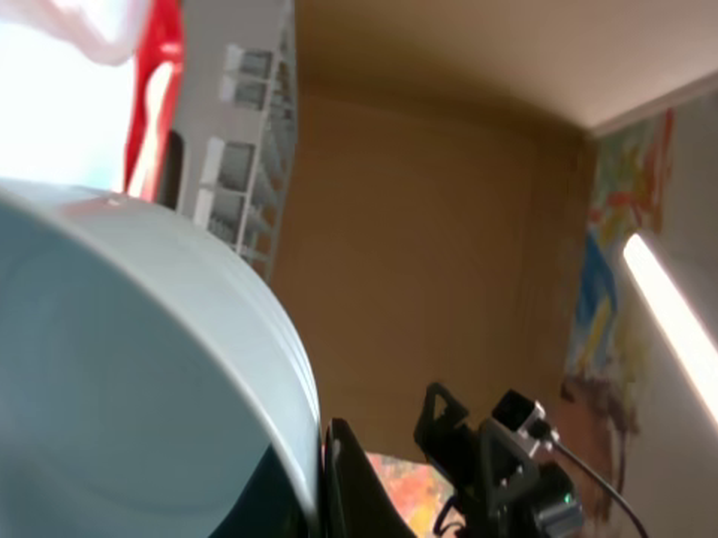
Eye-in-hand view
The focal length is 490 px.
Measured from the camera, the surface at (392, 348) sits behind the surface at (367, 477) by 41.1 inches.
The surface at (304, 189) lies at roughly 41.7 inches from the camera.
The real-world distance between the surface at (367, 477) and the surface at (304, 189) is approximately 40.1 inches.
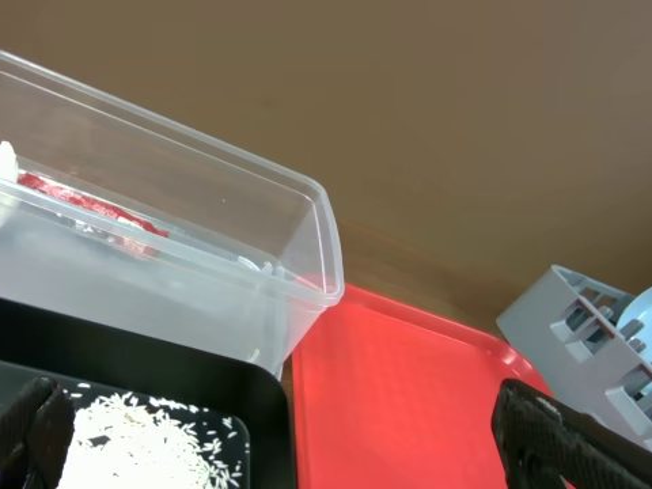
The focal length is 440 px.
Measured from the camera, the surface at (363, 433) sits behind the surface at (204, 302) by 2.7 inches.
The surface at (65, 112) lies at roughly 14.0 inches from the camera.
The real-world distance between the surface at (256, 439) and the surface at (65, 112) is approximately 12.1 inches.
